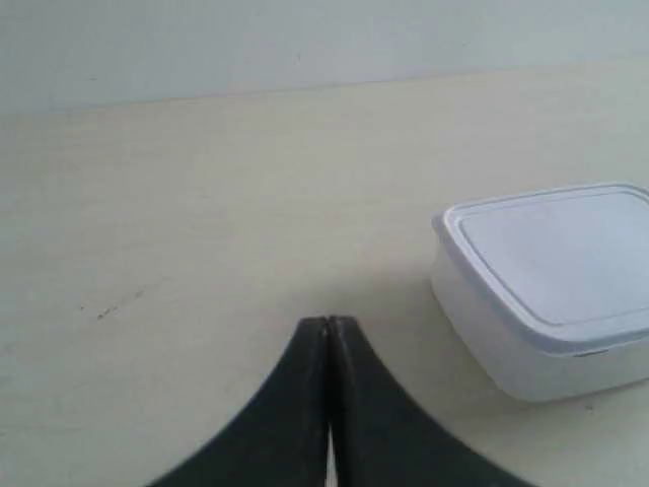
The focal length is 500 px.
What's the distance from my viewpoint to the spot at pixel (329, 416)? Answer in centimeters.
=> ~10.0 cm
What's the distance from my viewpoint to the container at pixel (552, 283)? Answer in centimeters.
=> ~29.8 cm
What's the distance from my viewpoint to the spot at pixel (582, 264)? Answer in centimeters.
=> ~31.2 cm
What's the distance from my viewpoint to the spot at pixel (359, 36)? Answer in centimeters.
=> ~65.8 cm
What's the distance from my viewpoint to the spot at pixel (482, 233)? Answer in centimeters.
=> ~33.2 cm
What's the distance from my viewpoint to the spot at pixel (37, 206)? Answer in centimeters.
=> ~44.0 cm
